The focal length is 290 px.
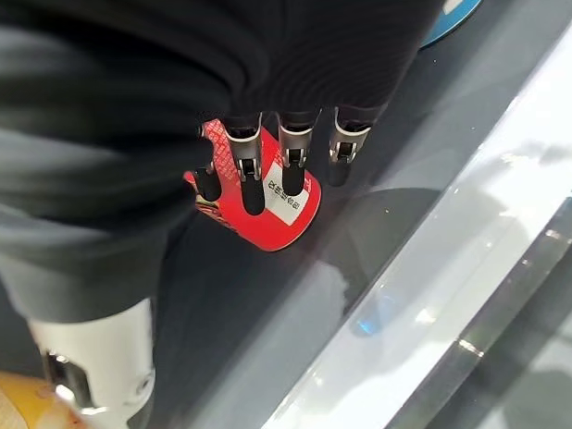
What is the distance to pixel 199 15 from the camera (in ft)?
0.136

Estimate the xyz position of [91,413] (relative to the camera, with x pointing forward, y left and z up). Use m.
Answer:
(0.070, 0.050, -0.052)

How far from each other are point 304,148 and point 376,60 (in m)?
0.090

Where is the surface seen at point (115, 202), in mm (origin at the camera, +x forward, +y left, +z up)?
(45, 28, 2)

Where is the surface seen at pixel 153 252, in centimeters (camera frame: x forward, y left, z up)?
(5.5, 2.6, -0.8)

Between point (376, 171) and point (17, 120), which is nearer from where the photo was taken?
point (17, 120)

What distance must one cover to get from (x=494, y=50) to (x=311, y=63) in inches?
6.92

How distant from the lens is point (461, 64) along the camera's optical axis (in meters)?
0.192

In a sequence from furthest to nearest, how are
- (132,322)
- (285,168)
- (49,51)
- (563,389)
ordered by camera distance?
(285,168), (563,389), (132,322), (49,51)

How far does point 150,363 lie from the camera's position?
0.073 metres

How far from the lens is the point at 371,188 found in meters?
0.197

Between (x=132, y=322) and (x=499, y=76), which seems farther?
(x=499, y=76)

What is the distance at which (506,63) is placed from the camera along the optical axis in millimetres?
174

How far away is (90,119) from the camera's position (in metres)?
0.039

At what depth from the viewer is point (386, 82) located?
0.077m

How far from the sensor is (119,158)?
42mm

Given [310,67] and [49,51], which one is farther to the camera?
[310,67]

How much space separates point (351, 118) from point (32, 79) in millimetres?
97

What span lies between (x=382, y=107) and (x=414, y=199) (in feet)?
0.303

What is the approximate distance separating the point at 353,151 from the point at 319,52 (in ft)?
0.258

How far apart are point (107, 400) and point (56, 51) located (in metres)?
0.075

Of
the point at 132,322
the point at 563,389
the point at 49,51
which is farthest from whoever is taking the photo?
the point at 563,389

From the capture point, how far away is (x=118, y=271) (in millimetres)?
50
